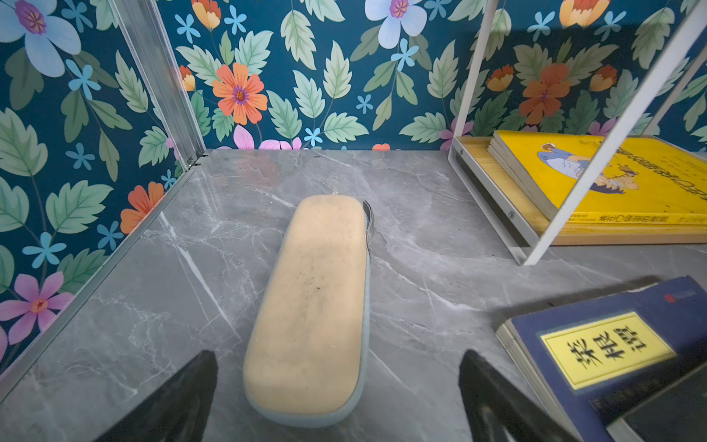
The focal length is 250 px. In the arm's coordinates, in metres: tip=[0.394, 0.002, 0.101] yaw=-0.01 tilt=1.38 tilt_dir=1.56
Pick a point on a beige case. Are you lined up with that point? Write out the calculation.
Beige case: at (310, 298)
Where the gripper would land, going straight down: (338, 420)
Offset right in the image ≈ -0.018 m
Offset up in the image ≈ 0.058 m
Image right, in the arm's axes = (cos(yaw), sin(yaw)) = (cos(-0.01), sin(-0.01)) = (1.000, -0.010)
Image up, in the arm's axes = (-sin(yaw), cos(yaw)) = (0.010, 1.000)
Move = offset right × image right + offset up × image up = -0.018 × (1.000, -0.010) + 0.058 × (0.010, 1.000) = (-0.017, 0.058) m
New position = tip + move = (0.394, 0.002) + (-0.017, 0.058) = (0.377, 0.060) m
Distance to move = √((-0.017)² + 0.058²) = 0.060 m
Lined up (within 0.02 m)? 0.060 ≥ 0.02, so no
